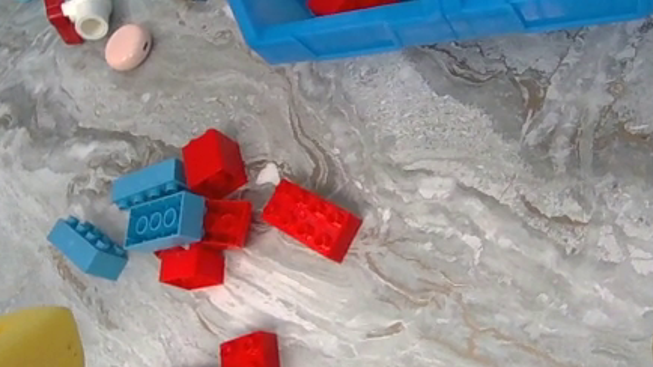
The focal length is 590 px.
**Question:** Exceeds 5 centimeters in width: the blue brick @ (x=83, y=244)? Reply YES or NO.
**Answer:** NO

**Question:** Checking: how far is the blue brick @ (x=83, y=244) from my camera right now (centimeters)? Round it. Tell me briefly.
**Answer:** 45 centimeters.

